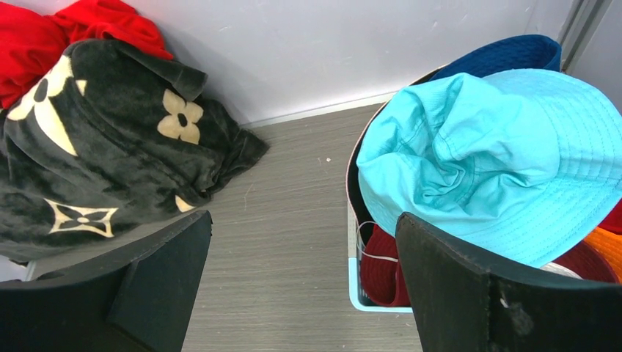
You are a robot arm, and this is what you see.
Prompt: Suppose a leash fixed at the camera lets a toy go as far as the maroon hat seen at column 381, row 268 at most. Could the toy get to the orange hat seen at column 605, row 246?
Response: yes

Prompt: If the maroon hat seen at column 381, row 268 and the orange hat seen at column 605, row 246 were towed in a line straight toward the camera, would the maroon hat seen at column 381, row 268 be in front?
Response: no

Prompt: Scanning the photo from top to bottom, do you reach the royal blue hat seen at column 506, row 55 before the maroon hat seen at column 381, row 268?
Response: yes

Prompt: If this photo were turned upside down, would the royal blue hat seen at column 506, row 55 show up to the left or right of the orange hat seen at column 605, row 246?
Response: right

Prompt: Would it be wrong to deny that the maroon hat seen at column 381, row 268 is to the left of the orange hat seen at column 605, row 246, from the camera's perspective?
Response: yes

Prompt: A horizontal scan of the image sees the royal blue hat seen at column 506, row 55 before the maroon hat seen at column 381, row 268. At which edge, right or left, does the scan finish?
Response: left

